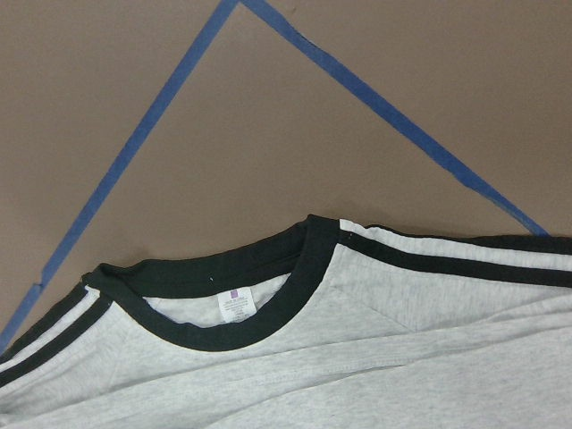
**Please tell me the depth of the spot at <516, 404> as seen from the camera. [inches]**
10.8 in

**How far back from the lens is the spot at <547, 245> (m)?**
0.257 m

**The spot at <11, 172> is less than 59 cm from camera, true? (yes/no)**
yes

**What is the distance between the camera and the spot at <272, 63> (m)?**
0.271 m

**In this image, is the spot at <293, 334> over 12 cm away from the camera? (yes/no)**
yes

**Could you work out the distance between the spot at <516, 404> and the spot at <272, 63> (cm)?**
27.8 cm

